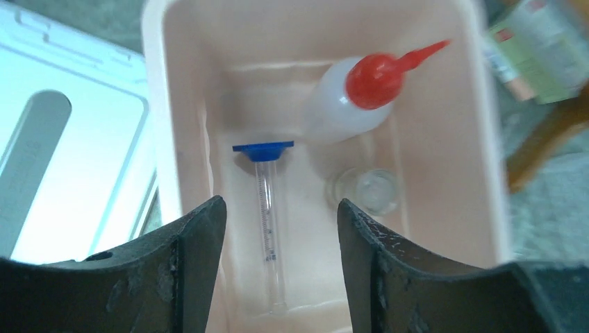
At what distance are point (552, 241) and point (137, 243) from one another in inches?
18.72

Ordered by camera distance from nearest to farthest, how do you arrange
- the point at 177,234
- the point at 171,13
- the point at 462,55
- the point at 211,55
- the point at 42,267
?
the point at 42,267 < the point at 177,234 < the point at 171,13 < the point at 462,55 < the point at 211,55

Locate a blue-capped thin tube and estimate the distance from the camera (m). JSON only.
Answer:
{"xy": [267, 209], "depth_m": 0.311}

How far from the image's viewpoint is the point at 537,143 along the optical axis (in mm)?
348

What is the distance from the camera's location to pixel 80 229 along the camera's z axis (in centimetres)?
27.1

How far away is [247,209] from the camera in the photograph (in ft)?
1.007

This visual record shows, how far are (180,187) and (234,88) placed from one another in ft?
0.543

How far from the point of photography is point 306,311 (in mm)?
314

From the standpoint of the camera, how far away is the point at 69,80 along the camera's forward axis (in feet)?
0.900

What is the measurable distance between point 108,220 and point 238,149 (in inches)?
5.51

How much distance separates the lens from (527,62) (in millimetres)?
324

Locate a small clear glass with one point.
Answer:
[368, 190]

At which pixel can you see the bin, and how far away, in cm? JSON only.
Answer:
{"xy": [155, 104], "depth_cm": 16.1}

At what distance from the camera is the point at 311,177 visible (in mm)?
320

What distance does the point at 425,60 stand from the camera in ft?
0.789

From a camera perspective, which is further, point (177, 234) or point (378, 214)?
point (378, 214)

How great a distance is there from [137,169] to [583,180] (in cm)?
53.6

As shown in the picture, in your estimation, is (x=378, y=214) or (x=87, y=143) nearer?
(x=378, y=214)

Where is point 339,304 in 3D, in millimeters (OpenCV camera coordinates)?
(49, 145, 316)

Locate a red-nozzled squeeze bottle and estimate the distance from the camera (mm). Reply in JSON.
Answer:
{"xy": [355, 94], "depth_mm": 204}

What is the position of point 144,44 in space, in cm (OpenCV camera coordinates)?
(-8.1, -6.8, 16.1)
